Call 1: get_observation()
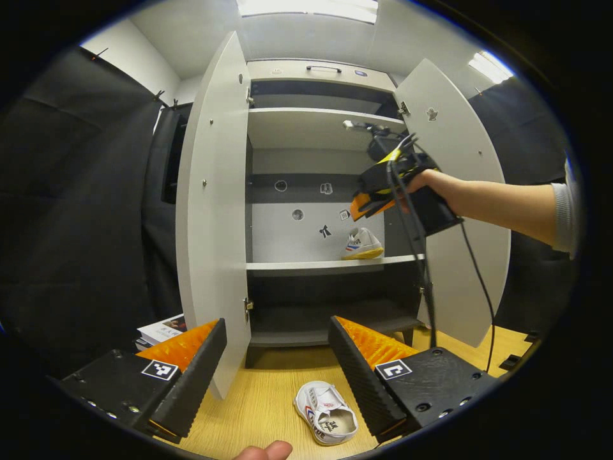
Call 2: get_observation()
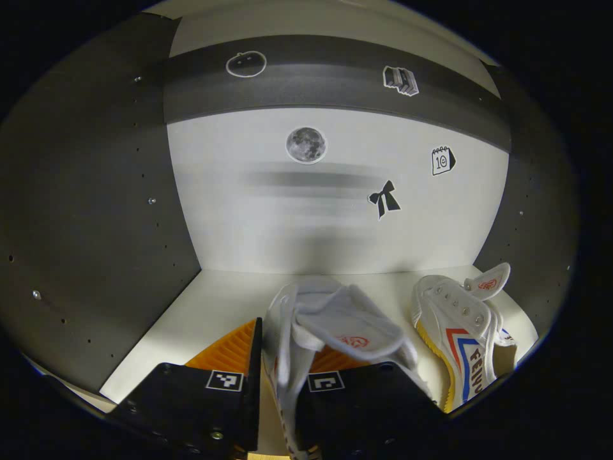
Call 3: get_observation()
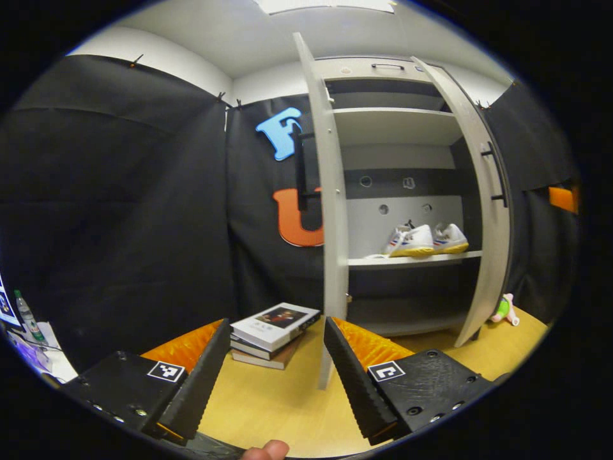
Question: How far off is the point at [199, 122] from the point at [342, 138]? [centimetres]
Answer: About 70.6 centimetres.

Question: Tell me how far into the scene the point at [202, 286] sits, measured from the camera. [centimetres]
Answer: About 77.3 centimetres.

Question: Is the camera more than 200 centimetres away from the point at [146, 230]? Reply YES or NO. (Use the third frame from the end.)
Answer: NO.

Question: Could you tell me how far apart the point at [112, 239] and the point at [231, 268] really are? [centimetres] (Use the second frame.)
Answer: About 19.1 centimetres.

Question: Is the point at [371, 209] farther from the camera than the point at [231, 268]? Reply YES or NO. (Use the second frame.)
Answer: NO.

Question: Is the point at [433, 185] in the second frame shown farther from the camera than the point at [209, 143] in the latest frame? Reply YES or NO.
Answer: NO.

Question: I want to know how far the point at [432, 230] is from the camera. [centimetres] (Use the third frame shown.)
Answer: About 66.5 centimetres.

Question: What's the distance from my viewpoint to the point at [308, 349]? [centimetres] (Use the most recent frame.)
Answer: About 55.4 centimetres.

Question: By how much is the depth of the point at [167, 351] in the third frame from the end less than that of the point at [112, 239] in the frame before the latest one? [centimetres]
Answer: 4.3 centimetres.

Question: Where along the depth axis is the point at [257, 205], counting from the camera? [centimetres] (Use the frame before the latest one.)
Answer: About 23.8 centimetres.

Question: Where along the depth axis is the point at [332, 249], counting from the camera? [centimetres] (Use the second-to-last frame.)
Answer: About 28.1 centimetres.

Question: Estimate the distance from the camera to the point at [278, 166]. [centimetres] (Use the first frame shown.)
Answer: About 66.1 centimetres.

